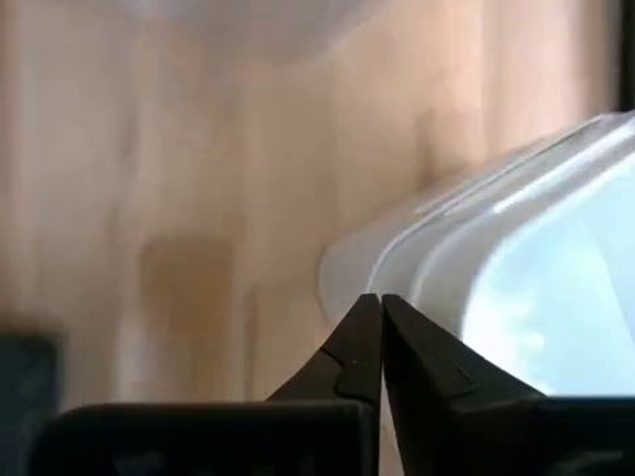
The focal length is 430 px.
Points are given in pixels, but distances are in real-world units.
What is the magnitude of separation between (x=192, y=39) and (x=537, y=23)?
195 mm

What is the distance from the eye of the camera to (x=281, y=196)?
0.657ft

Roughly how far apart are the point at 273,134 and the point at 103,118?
0.07 m

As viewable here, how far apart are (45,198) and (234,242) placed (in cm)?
7.5

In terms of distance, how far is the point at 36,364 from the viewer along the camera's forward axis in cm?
17.3

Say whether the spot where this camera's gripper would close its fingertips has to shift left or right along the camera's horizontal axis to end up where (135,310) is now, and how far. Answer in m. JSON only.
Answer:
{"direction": "left", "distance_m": 0.093}

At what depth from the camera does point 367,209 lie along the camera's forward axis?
213mm

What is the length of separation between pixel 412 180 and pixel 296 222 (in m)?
0.07

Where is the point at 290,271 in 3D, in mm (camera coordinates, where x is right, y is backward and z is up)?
(-12, -203, -16)

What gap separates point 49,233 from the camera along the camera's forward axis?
0.17 metres

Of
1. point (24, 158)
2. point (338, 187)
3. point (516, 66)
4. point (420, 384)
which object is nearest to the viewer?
point (420, 384)

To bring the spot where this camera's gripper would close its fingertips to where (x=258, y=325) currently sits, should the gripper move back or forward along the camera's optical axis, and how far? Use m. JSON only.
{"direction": "forward", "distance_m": 0.091}

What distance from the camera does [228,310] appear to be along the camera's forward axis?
19.5cm

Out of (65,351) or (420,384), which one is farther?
(65,351)

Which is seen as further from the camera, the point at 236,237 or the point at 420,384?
the point at 236,237

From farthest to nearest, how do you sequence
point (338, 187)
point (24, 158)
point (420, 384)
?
1. point (338, 187)
2. point (24, 158)
3. point (420, 384)

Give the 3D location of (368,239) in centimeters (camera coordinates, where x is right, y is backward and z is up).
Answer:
(2.5, -21.1, -0.1)

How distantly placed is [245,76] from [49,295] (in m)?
0.12

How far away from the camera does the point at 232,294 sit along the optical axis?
0.20m

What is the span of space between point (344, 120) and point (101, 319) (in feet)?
0.46

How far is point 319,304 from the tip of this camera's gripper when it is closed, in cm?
10.2

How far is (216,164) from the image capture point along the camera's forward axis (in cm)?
19.1

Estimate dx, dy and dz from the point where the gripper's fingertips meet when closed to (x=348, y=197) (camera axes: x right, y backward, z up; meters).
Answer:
(-0.002, -0.102, 0.038)

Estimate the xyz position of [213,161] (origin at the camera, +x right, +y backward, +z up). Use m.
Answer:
(-0.045, -0.191, 0.033)

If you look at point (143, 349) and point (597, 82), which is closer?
point (143, 349)

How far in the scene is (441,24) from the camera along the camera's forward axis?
222 mm

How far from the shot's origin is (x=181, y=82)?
18.6 centimetres
